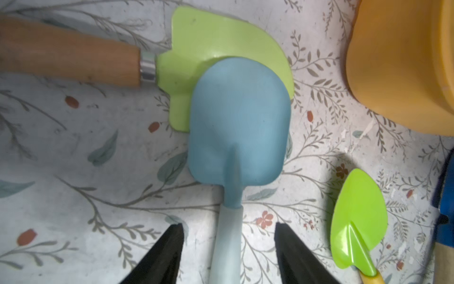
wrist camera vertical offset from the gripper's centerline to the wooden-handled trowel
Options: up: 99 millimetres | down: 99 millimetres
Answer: up: 99 millimetres
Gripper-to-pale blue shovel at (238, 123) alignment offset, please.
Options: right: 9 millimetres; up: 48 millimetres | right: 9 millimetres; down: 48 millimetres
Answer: right: 9 millimetres; up: 48 millimetres
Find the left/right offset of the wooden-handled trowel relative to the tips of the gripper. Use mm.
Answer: left: 3 millimetres
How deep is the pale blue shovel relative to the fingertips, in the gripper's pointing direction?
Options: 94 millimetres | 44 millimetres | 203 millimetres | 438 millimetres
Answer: 44 millimetres
